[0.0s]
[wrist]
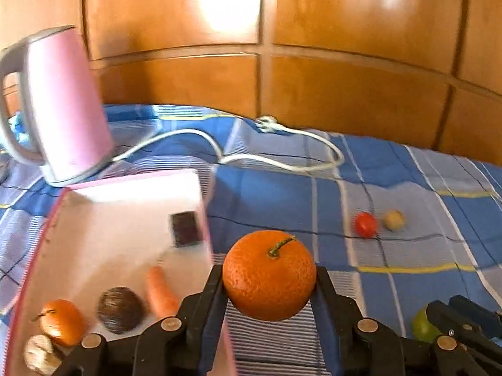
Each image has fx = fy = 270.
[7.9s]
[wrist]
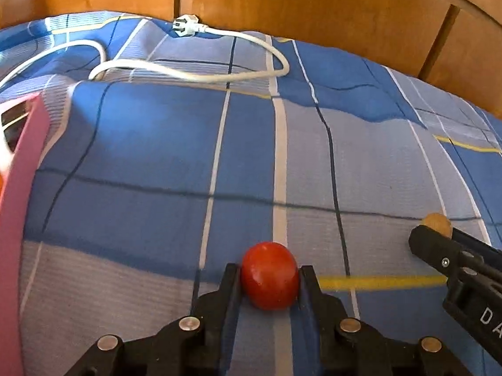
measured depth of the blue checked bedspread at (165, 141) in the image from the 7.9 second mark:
16.3 centimeters.
